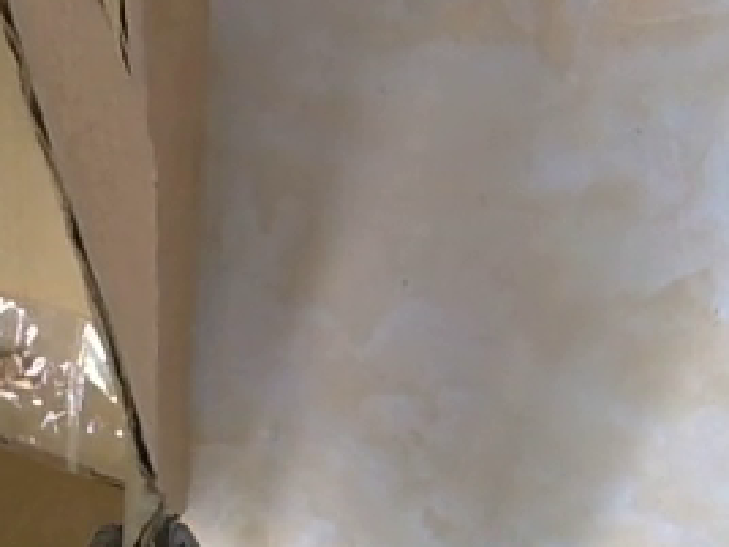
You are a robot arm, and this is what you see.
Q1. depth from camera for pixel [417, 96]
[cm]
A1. It's about 25.7 cm away.

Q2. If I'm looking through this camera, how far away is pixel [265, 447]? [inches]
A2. That's 11.6 in.

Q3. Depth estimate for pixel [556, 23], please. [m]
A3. It's 0.245 m away.

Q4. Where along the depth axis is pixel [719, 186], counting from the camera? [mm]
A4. That's 246 mm.

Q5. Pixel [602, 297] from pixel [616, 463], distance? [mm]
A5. Looks like 42 mm.

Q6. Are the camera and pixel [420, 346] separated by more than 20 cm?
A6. yes

